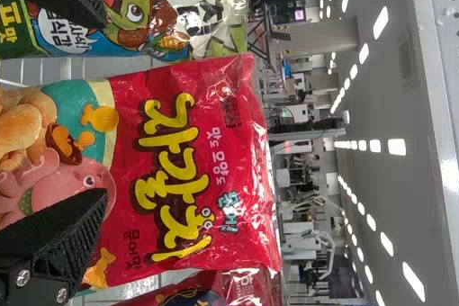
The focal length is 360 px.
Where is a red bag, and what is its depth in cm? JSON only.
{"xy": [171, 138], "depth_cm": 26.7}
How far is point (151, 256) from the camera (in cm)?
24.2
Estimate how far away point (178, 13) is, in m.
0.297
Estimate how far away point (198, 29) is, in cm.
30.7
